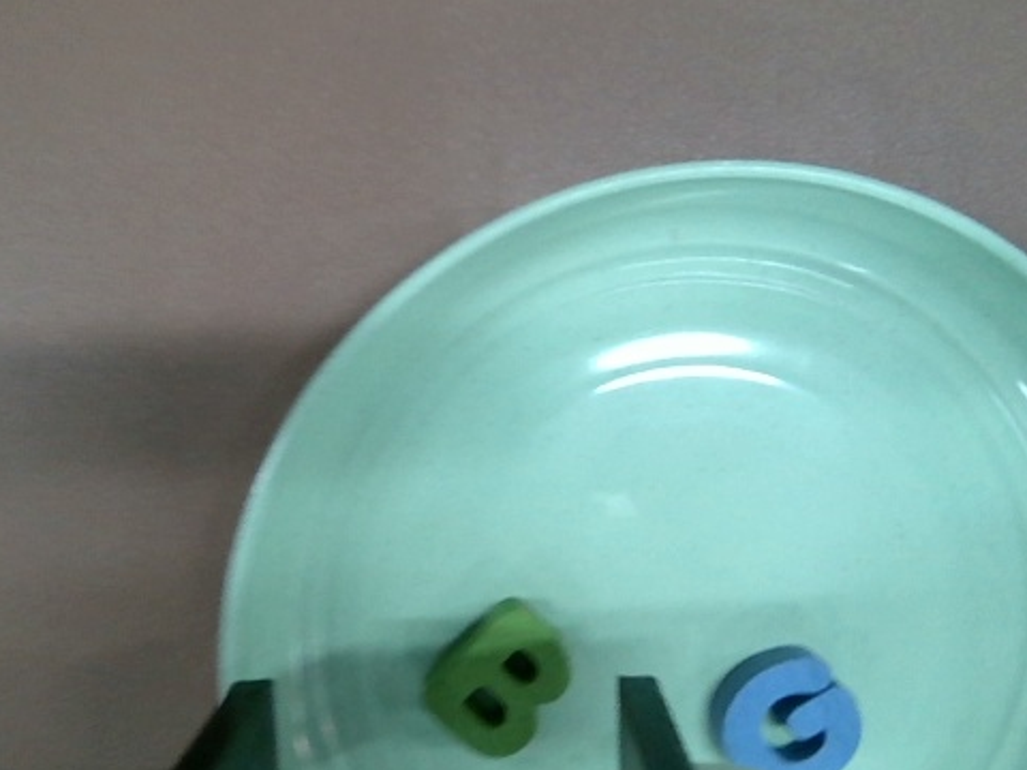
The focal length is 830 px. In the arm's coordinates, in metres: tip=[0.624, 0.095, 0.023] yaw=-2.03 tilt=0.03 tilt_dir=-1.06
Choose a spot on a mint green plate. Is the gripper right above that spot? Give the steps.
Mint green plate: pixel (719, 411)
Going straight down, the gripper lands at: (447, 680)
Offset right in the picture: about 0.060 m
Offset up in the picture: about 0.057 m
Picture right, in the arm's axes = (cos(yaw), sin(yaw)) = (cos(-2.03), sin(-2.03)) = (-0.443, -0.896)
Picture up, in the arm's axes = (-sin(yaw), cos(yaw)) = (0.896, -0.443)
Move = offset right * picture right + offset up * picture up = 0.060 * (-0.443, -0.896) + 0.057 * (0.896, -0.443) = (0.024, -0.079) m
Target = tip + move = (0.624, 0.095) + (0.024, -0.079) = (0.648, 0.016) m
Distance to move = sqrt(0.024^2 + (-0.079)^2) = 0.083 m
Lined up (within 0.02 m)? 0.083 >= 0.02, so no
